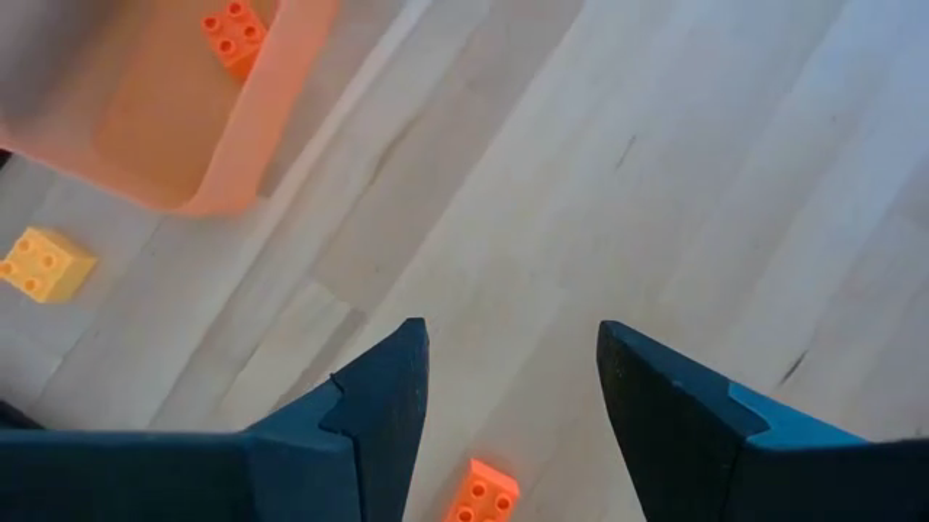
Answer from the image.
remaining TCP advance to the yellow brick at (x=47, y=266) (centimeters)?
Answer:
roughly 16.0 centimeters
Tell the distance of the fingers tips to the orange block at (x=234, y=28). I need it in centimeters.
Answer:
roughly 27.3 centimeters
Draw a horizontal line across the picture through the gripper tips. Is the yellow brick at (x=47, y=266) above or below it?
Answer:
above
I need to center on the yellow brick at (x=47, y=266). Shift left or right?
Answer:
left
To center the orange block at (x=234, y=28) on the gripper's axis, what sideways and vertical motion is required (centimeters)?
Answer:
left: 14.9 centimeters; up: 9.4 centimeters
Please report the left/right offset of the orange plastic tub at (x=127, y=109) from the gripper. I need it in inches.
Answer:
left: 8.9 inches
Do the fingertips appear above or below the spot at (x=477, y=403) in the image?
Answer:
above
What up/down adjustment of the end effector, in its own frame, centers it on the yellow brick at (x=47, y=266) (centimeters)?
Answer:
down: 3.7 centimeters
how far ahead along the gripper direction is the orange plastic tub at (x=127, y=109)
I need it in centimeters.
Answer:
roughly 21.1 centimeters
